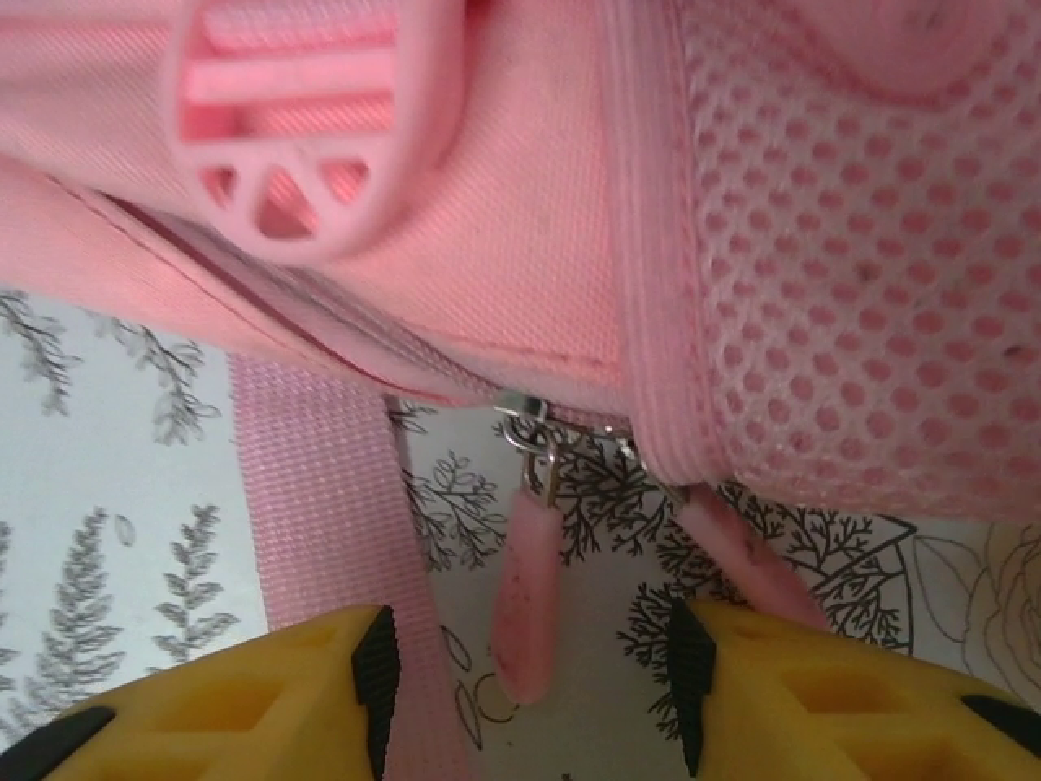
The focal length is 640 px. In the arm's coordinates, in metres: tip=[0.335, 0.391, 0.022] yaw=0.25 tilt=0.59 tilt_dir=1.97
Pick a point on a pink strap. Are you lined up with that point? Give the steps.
Pink strap: at (317, 490)
Spot straight below the gripper: (535, 627)
Gap right in the image ≈ -0.036 m
Gap up in the image ≈ 0.021 m
Image right, in the arm's axes = (cos(yaw), sin(yaw)) = (cos(0.25), sin(0.25)) = (0.969, 0.247)
Image up, in the arm's axes = (-sin(yaw), cos(yaw)) = (-0.247, 0.969)
Move = gap right × image right + gap up × image up = -0.036 × (0.969, 0.247) + 0.021 × (-0.247, 0.969) = (-0.040, 0.011) m
Goal = tip + move = (0.335, 0.391) + (-0.040, 0.011) = (0.295, 0.402) m
Distance to move = √((-0.040)² + 0.011²) = 0.041 m
Lined up (within 0.02 m)? 0.041 ≥ 0.02, so no
